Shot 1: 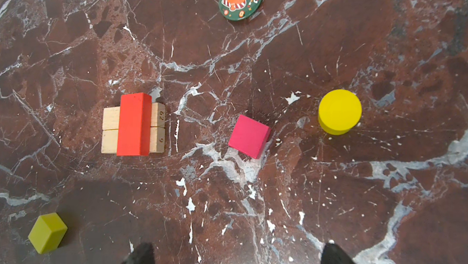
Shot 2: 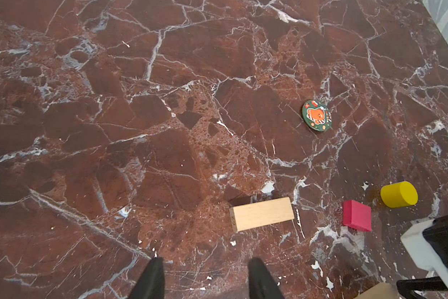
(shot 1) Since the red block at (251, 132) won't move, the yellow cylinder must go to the left in the image to meet it.
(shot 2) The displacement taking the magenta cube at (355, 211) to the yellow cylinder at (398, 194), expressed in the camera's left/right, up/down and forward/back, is 7 centimeters right, 2 centimeters up and 1 centimeter forward.
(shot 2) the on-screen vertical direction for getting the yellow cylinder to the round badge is up
